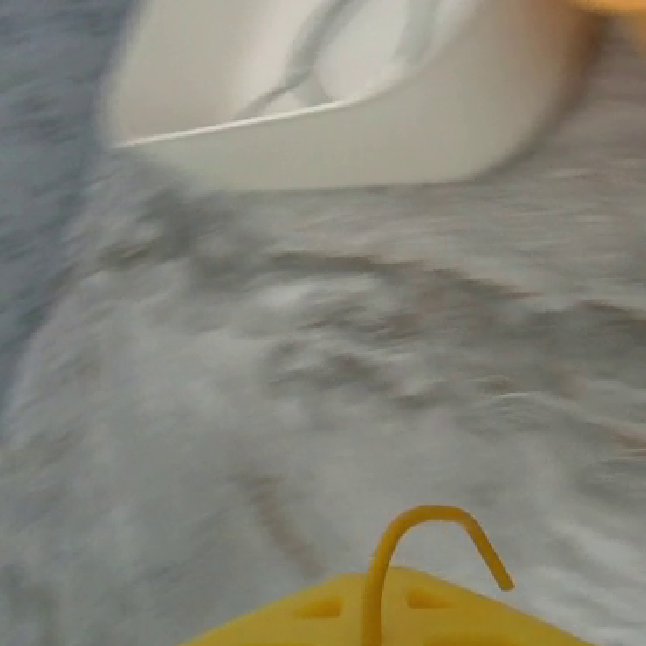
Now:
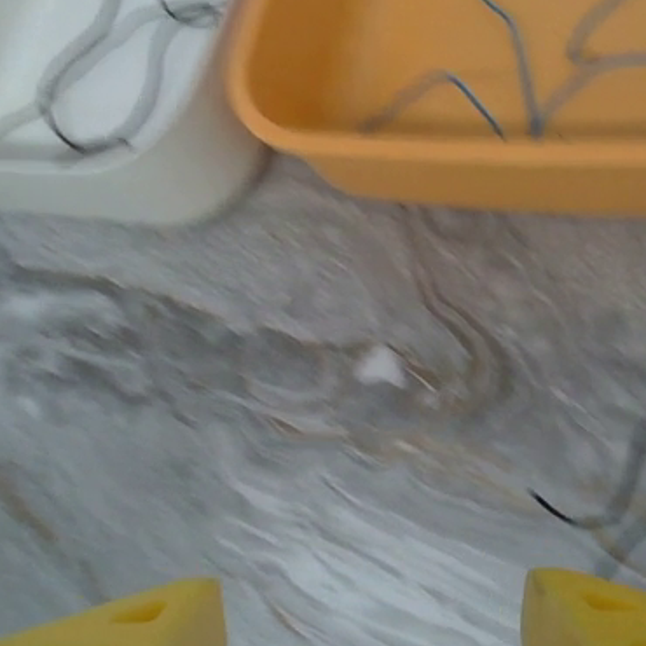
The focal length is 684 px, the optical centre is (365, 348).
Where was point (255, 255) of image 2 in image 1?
[569, 206]
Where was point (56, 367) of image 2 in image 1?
[319, 364]
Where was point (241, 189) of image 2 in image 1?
[545, 120]
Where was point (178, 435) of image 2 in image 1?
[473, 450]
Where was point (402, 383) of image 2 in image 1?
out of view
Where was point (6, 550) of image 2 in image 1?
[267, 581]
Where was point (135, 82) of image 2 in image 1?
[398, 26]
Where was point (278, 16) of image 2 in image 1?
out of view
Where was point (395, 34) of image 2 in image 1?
out of view
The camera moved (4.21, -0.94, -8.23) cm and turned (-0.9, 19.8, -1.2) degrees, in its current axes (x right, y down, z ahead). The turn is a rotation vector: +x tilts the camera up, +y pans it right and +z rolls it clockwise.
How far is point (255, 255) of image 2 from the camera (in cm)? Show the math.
Same point in image 1: (569, 206)
Lens distortion: small
Corrected for the turn = (569, 206) rotated by (0.9, -19.8, 1.2) degrees = (330, 202)
Shift in x = 330 − 255 = 75 px
Pixels from centre = 330 − 365 = -35 px
Depth = (focal length × move right − pixels from centre × move ahead) ÷ shift = (684 × 4.21 − (-35) × (-8.23)) ÷ 75 = (2879.64 − 288.05) ÷ 75 = 2591.59 ÷ 75 = 34.6 cm
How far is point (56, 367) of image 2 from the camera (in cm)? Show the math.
Same point in image 1: (319, 364)
Lens distortion: small
Corrected for the turn = (319, 364) rotated by (0.9, -19.8, 1.2) degrees = (65, 350)
Shift in y = 350 − 367 = -17 px
Pixels from centre = 350 − 348 = 2 px
Depth = (focal length × move down − pixels from centre × move ahead) ÷ shift = (684 × (-0.94) − 2 × (-8.23)) ÷ (-17) = (-642.96 − (-16.46)) ÷ (-17) = -626.5 ÷ (-17) = 36.9 cm
